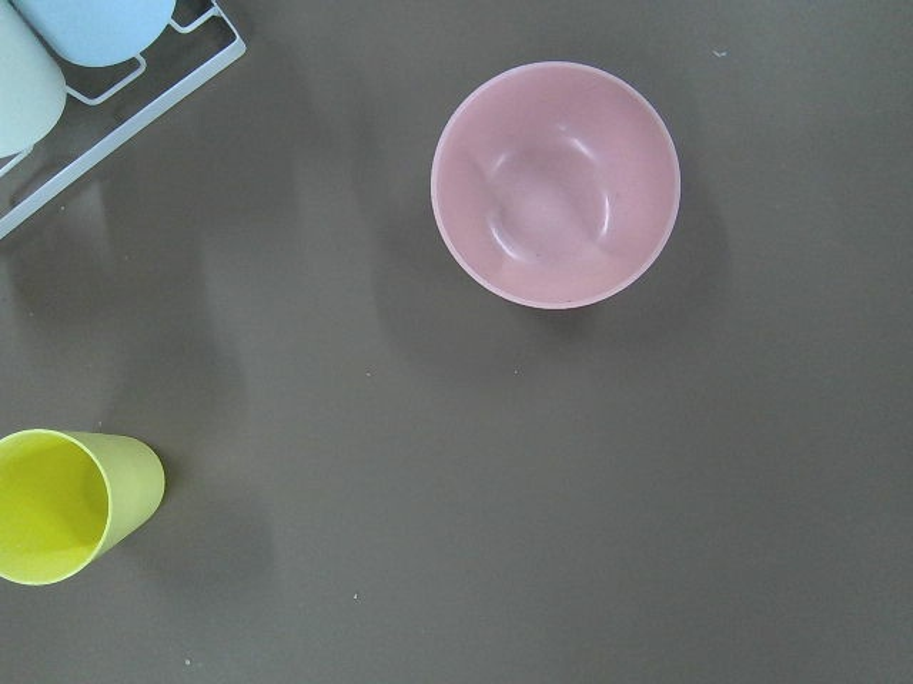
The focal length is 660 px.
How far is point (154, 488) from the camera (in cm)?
39.0
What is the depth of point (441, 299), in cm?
41.2
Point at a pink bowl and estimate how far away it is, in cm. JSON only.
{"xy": [555, 184], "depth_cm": 41.0}
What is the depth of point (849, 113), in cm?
41.5
